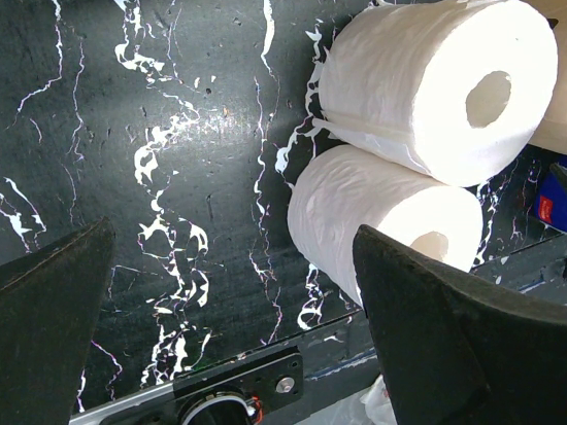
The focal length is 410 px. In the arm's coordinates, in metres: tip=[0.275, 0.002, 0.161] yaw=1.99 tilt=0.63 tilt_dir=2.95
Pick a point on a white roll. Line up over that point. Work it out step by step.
White roll: at (439, 87)
Going straight down, the gripper lands at: (153, 137)
Error right in the image ~ 0.139 m
Error up in the image ~ 0.039 m
Image right, in the arm's axes = (cos(yaw), sin(yaw)) = (cos(1.99), sin(1.99)) = (-0.407, 0.913)
Image up, in the arm's axes = (-sin(yaw), cos(yaw)) = (-0.913, -0.407)
Move = error right * image right + error up * image up = 0.139 * (-0.407, 0.913) + 0.039 * (-0.913, -0.407) = (-0.092, 0.111) m
Target = tip + move = (0.275, 0.002) + (-0.092, 0.111) = (0.183, 0.113) m
Distance to move = sqrt((-0.092)**2 + 0.111**2) = 0.144 m
Lined up to begin with (within 0.02 m)? 0.144 >= 0.02, so no
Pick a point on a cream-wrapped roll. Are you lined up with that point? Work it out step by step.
Cream-wrapped roll: at (349, 188)
Going straight down, the gripper lands at: (153, 137)
Error right in the image ~ 0.123 m
Error up in the image ~ -0.036 m
Image right, in the arm's axes = (cos(yaw), sin(yaw)) = (cos(1.99), sin(1.99)) = (-0.407, 0.913)
Image up, in the arm's axes = (-sin(yaw), cos(yaw)) = (-0.913, -0.407)
Move = error right * image right + error up * image up = 0.123 * (-0.407, 0.913) + (-0.036) * (-0.913, -0.407) = (-0.017, 0.127) m
Target = tip + move = (0.275, 0.002) + (-0.017, 0.127) = (0.258, 0.129) m
Distance to move = sqrt((-0.017)**2 + 0.127**2) = 0.128 m
Lined up (within 0.02 m)? 0.128 >= 0.02, so no
